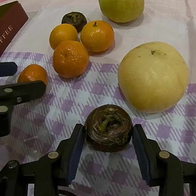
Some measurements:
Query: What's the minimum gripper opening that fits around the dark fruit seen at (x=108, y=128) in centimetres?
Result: 3.8
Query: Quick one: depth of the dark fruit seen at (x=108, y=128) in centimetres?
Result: 11.0
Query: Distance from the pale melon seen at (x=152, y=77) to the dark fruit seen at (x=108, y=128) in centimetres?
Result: 5.2
